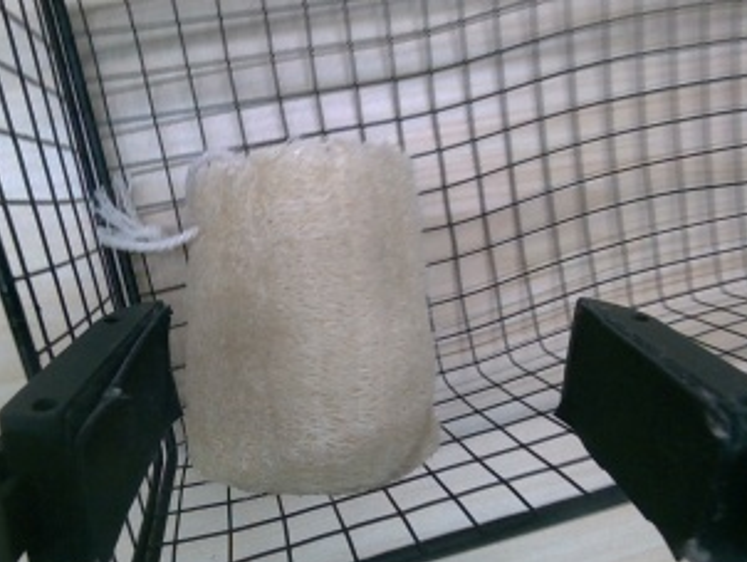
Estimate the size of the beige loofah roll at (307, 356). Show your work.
Real size ≈ 7.7 cm
Edge pixels: (299, 142), (312, 490)
Size in pixels = √((312 - 299)² + (490 - 142)²) = 348 px
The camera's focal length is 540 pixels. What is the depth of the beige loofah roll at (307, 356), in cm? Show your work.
Depth = focal length · real size / size in pixels = 540 · 7.7 / 348 = 11.9 cm
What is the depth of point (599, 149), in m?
0.193
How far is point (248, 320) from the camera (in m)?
0.119
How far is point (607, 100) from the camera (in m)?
0.189
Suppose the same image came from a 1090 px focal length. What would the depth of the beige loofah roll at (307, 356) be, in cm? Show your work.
Depth = focal length · real size / size in pixels = 1090 · 7.7 / 348 = 24.1 cm
